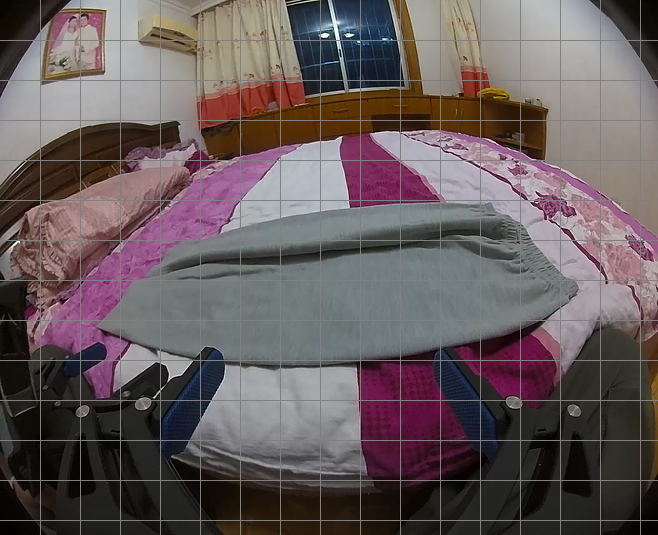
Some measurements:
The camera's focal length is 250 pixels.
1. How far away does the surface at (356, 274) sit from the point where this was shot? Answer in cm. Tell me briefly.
The surface at (356, 274) sits 28.9cm from the camera.
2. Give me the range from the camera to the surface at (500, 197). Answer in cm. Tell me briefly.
Measured from the camera, the surface at (500, 197) is 40.7cm away.
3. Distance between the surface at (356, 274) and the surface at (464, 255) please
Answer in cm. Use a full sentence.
Between the surface at (356, 274) and the surface at (464, 255), the distance is 13.7cm.
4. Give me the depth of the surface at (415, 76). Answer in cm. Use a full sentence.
The distance between the camera and the surface at (415, 76) comes out to 200.1cm.
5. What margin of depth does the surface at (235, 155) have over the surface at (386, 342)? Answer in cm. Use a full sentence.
The surface at (235, 155) is more remote from the camera than the surface at (386, 342) by 198.8cm.
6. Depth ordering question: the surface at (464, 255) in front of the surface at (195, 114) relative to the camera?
Yes
